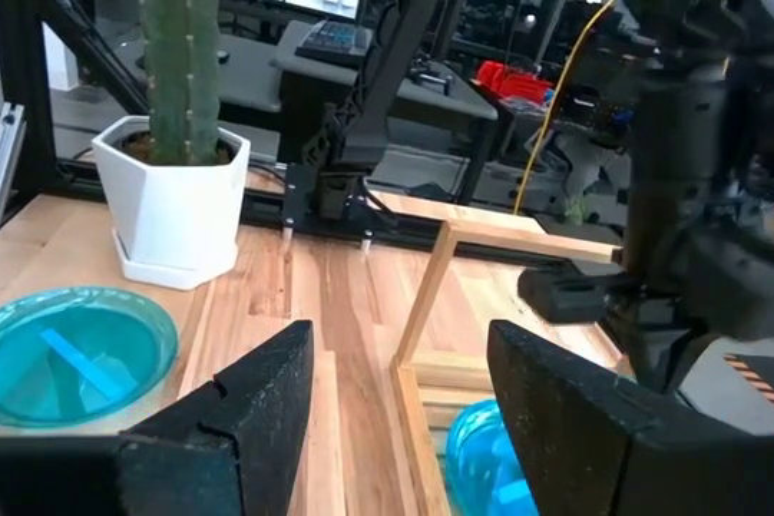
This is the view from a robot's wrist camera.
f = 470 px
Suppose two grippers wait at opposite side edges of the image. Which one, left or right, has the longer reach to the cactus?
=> right
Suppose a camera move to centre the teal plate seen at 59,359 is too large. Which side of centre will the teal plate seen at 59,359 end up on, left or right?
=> right
